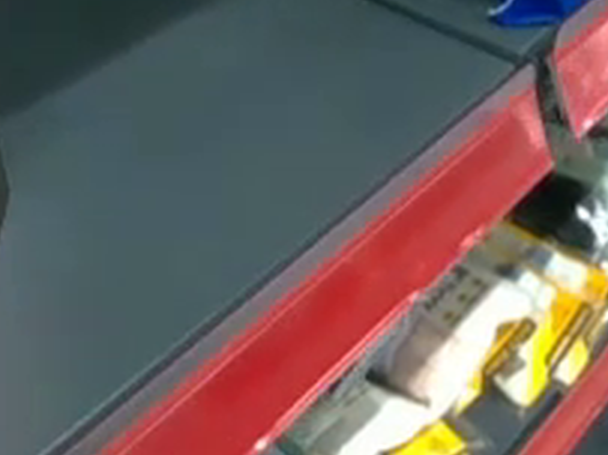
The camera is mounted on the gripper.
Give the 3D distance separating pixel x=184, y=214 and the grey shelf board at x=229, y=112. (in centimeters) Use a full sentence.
The 3D distance between pixel x=184, y=214 and the grey shelf board at x=229, y=112 comes to 6.2 cm.
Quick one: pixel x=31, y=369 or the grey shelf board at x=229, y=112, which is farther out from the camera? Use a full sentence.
For the grey shelf board at x=229, y=112 versus pixel x=31, y=369, the deeper object is the grey shelf board at x=229, y=112.
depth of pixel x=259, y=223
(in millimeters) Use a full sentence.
Seen from the camera, pixel x=259, y=223 lies at a depth of 342 mm.
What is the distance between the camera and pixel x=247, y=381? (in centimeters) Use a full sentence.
From where the picture was taken, pixel x=247, y=381 is about 31.9 cm away.
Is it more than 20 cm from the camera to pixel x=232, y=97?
Yes
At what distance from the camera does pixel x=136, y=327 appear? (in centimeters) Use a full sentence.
In camera coordinates, pixel x=136, y=327 has a depth of 30.9 cm.
